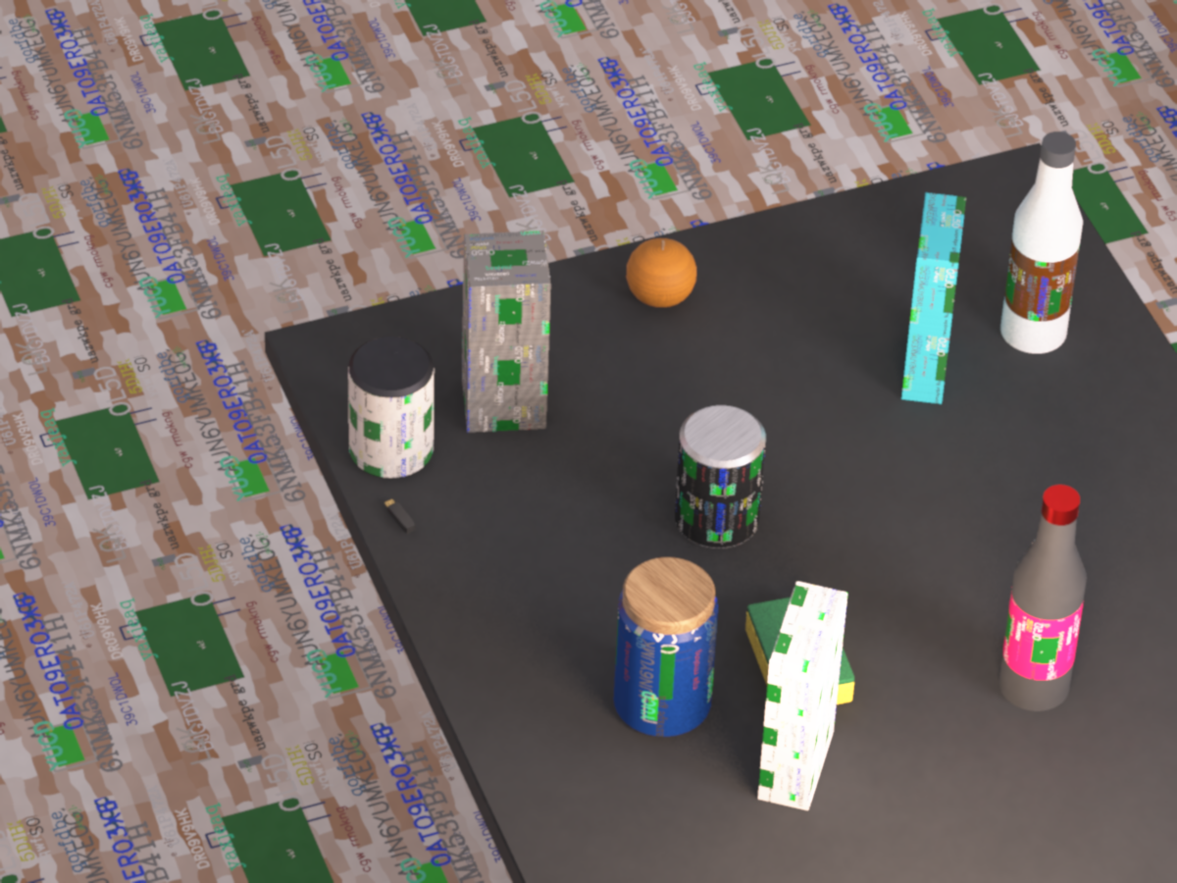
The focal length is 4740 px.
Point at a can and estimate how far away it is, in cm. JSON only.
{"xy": [719, 476], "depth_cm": 405.1}
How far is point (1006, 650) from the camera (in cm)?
398.0
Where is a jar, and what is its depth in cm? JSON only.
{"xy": [665, 647], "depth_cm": 388.3}
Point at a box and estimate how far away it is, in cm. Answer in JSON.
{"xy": [933, 297], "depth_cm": 415.8}
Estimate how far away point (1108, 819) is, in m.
3.92
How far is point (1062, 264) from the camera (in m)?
4.22
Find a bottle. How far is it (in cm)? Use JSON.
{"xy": [1045, 608], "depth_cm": 391.1}
